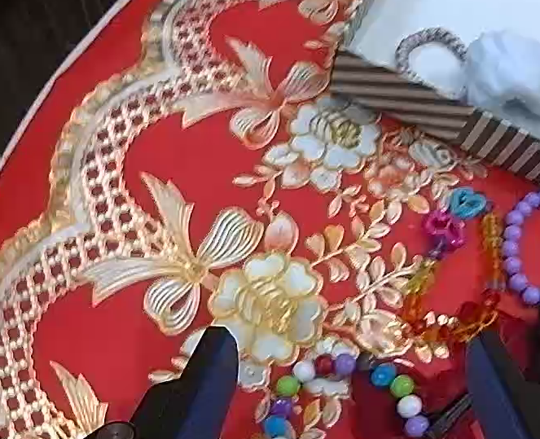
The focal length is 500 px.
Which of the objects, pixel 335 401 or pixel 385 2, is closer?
pixel 335 401

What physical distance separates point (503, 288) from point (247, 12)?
0.227m

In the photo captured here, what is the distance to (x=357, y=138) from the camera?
0.266 metres

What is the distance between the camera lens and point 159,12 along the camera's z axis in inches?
11.94

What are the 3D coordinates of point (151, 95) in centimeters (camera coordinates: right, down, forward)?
(-6.9, -6.9, 27.5)

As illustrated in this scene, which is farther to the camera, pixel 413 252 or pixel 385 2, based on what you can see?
pixel 385 2

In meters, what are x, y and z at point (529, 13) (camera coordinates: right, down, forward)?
(0.191, -0.159, 0.321)

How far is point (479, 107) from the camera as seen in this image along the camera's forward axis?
9.51 inches

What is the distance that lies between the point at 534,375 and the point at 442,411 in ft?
0.153

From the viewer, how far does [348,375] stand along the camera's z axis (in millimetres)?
213

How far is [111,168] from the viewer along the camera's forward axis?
255 mm

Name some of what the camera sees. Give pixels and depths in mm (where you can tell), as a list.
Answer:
- multicoloured bead bracelet (347, 423)
- striped box (527, 151): 236 mm
- orange bead string (450, 292)
- pale blue scrunchie (527, 85): 230 mm

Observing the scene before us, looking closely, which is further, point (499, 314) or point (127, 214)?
point (127, 214)

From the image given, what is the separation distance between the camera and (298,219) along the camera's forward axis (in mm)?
245

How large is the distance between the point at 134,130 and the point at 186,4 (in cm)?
10.3

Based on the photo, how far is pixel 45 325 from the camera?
0.722 ft

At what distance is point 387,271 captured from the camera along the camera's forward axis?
0.770ft
